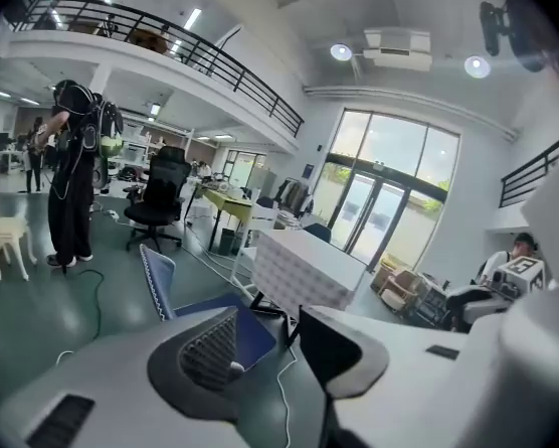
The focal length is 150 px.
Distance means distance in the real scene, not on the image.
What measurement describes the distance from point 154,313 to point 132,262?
0.672 m

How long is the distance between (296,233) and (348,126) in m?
4.675

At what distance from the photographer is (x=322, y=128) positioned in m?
4.473

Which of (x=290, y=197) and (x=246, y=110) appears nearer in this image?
(x=246, y=110)

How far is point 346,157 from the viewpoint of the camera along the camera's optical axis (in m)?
4.164

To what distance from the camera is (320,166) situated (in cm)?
448.2

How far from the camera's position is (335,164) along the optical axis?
437.8cm

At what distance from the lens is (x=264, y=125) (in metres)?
3.781

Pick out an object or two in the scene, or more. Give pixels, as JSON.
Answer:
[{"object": "chair", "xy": [159, 275]}]

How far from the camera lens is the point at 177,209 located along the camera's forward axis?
1469 mm

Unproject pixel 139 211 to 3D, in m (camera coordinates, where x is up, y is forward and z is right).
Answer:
(0.144, 1.178, -1.395)

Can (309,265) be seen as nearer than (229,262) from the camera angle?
Yes

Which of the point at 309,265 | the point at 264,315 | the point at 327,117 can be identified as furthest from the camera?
the point at 327,117

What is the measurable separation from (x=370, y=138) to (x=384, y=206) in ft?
6.690

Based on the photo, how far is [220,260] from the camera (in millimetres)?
1783

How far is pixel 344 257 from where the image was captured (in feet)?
3.966

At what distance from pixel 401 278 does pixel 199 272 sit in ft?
11.159

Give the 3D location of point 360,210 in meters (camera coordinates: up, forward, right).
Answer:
(0.374, 3.884, 2.201)
